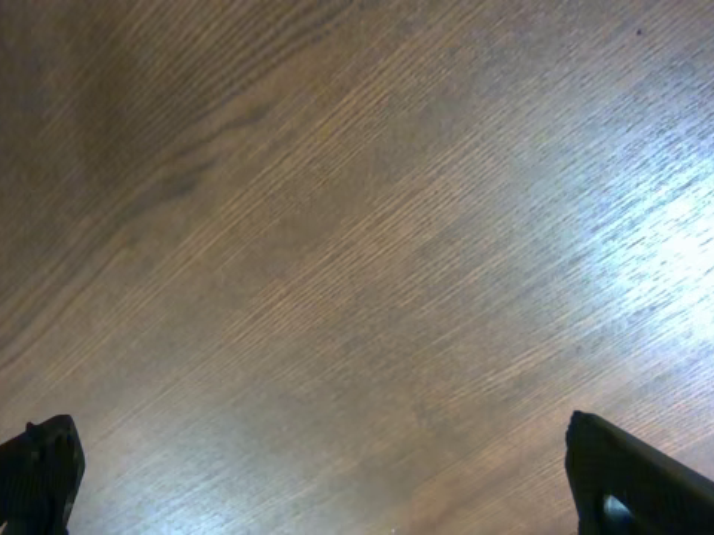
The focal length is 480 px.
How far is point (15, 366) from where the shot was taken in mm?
270

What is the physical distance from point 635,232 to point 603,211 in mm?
19

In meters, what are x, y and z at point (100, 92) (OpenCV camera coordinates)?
(-0.122, -0.084, 0.218)

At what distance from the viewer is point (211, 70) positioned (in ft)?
0.706

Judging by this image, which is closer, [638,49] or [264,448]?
[638,49]

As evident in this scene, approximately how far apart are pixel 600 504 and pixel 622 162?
186 millimetres

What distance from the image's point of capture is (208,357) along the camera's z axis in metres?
0.266

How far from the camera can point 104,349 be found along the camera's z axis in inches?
10.45

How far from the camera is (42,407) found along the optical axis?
280 mm

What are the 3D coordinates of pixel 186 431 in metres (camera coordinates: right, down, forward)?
(-0.103, 0.099, 0.283)

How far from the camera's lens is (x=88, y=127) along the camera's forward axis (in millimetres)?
224

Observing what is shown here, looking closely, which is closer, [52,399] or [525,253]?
[525,253]

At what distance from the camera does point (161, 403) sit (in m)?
0.277

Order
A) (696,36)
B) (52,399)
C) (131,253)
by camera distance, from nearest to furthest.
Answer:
(696,36) → (131,253) → (52,399)

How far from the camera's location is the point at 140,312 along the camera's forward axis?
257 millimetres

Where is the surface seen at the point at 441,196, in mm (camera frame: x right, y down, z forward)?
(39, -34, 234)

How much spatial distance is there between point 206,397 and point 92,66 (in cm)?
18.5

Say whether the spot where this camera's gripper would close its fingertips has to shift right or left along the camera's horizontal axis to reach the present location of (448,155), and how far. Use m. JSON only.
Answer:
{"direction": "right", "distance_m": 0.051}

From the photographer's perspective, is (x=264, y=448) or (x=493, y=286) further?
(x=264, y=448)

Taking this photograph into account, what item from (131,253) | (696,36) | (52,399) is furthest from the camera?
(52,399)

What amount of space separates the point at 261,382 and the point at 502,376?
0.132 metres

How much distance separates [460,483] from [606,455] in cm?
23.1

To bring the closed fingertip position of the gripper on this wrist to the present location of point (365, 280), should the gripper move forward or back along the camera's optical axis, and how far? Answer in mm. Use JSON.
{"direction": "forward", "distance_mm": 154}

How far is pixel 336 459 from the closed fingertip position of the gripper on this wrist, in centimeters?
20.9

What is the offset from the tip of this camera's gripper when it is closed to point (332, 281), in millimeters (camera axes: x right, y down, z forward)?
(-4, -27, 155)

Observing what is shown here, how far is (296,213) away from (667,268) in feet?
0.592

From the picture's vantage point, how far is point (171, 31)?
210 millimetres
